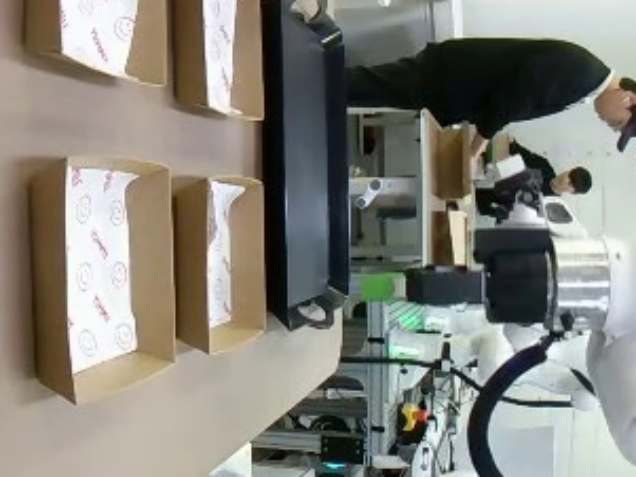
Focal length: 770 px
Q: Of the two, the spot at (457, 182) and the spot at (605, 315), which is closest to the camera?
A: spot at (605, 315)
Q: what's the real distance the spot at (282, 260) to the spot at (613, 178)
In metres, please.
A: 3.67
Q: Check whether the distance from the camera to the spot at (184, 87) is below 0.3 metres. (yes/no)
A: No.
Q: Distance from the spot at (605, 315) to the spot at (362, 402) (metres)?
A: 1.84
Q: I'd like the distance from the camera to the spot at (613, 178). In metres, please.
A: 4.04
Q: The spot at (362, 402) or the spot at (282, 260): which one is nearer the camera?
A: spot at (282, 260)
